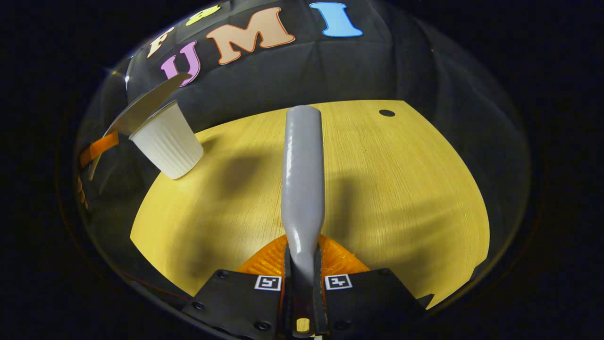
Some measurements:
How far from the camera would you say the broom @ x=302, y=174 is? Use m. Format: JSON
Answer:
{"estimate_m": 0.107}
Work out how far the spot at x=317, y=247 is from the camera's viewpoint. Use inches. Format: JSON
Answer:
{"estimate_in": 4.0}
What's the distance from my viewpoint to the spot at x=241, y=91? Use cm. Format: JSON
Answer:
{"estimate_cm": 37.6}
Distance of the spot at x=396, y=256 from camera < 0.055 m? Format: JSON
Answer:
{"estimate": false}
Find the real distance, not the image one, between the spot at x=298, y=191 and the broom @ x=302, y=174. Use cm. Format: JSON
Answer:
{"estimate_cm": 1.4}
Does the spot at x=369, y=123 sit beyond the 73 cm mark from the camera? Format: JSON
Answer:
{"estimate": false}
